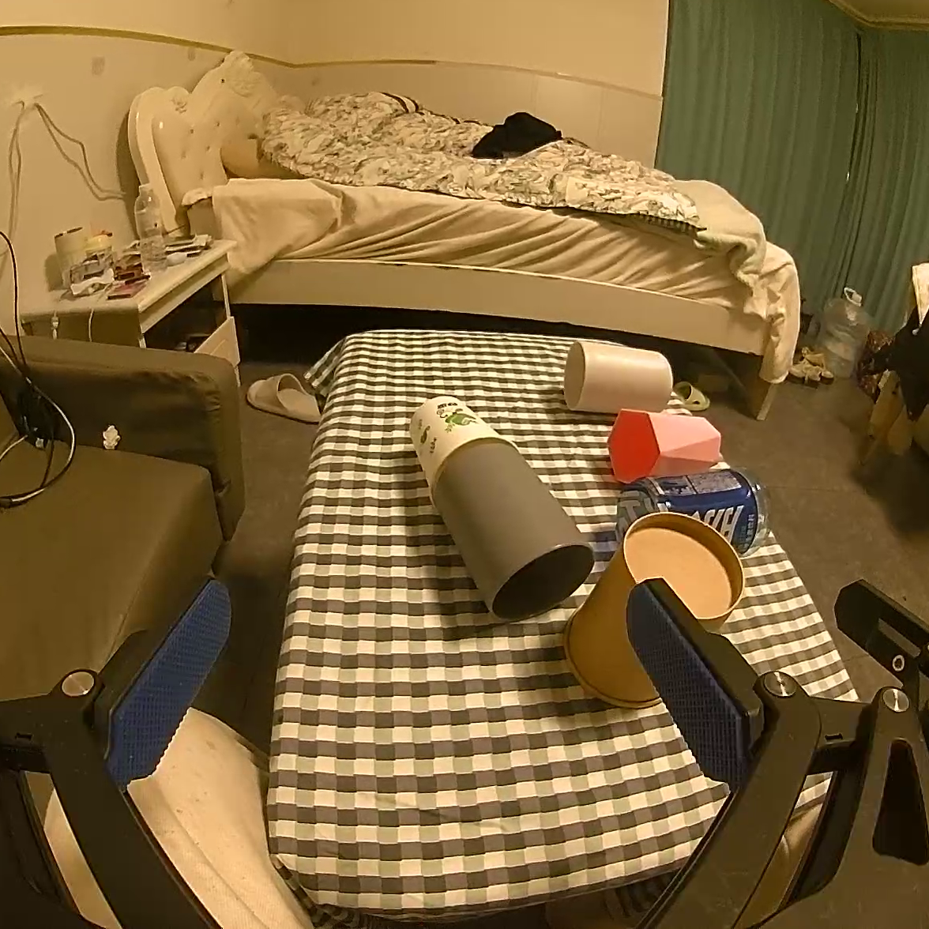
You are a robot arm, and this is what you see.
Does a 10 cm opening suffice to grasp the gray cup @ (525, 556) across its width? yes
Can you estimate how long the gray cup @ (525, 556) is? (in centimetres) 12.1
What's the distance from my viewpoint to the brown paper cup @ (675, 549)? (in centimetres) 23.7
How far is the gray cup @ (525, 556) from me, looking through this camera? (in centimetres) 25.1
